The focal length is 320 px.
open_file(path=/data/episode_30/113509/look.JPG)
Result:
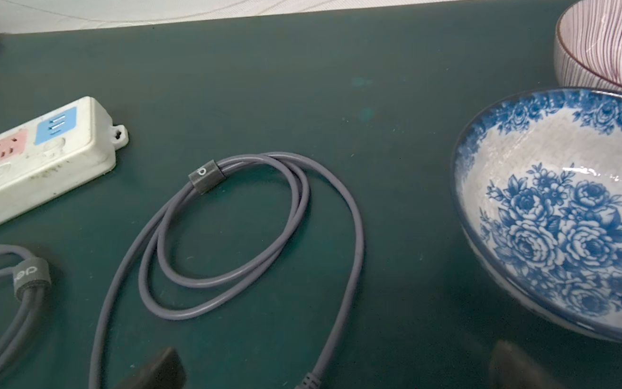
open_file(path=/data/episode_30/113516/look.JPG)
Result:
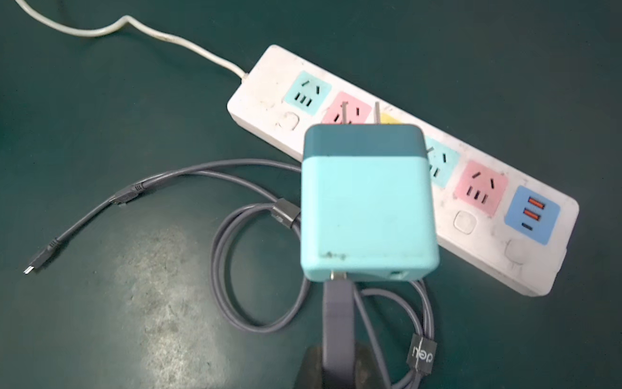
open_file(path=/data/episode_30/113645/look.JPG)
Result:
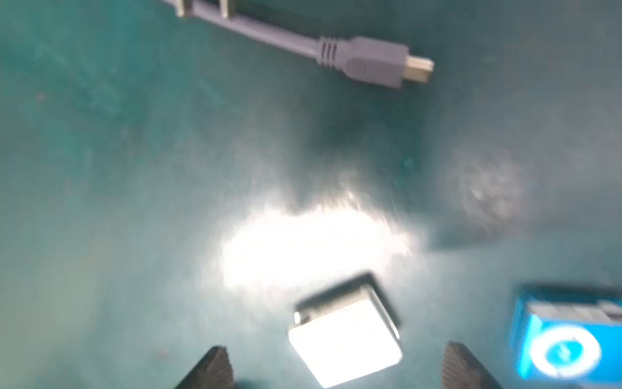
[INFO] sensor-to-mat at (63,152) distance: 139 mm
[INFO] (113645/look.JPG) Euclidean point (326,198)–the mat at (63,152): 111 mm
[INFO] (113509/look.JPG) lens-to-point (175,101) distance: 343 mm
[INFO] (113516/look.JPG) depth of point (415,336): 250 mm
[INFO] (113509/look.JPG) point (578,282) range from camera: 148 mm
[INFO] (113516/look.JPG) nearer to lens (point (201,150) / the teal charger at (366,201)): The teal charger at (366,201)
